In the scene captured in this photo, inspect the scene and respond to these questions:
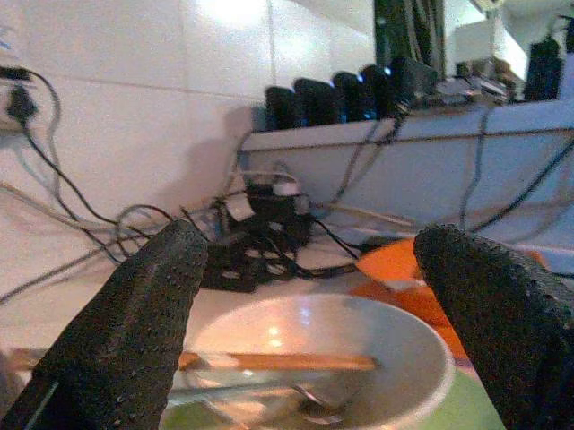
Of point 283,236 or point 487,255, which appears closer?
point 487,255

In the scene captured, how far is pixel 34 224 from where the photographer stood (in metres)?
0.566

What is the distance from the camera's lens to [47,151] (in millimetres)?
568

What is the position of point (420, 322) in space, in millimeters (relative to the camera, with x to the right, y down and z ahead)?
(91, 74, 248)

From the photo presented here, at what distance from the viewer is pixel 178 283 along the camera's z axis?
0.273 ft

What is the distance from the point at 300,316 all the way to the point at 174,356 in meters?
0.236

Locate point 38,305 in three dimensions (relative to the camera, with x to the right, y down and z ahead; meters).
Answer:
(-0.353, 0.128, 0.505)

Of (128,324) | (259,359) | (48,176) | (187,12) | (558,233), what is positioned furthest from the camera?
(187,12)

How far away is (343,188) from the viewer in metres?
0.706

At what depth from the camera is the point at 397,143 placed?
0.613 metres

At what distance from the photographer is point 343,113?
74.6 cm

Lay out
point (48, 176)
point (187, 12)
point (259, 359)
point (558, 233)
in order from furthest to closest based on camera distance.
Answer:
point (187, 12) → point (48, 176) → point (558, 233) → point (259, 359)

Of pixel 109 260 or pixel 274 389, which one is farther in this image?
pixel 109 260

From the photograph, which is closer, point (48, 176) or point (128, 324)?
point (128, 324)

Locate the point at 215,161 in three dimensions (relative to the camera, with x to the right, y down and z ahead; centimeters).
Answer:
(-16.7, -12.2, 82.3)

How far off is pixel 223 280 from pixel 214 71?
511 millimetres

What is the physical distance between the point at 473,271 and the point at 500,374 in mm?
21

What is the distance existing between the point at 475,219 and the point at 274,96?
51.0 centimetres

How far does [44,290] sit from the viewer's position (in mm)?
561

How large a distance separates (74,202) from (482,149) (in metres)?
0.652

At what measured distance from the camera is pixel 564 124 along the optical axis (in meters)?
0.457

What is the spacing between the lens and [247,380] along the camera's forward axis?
229mm

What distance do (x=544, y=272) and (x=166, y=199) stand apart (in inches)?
28.80
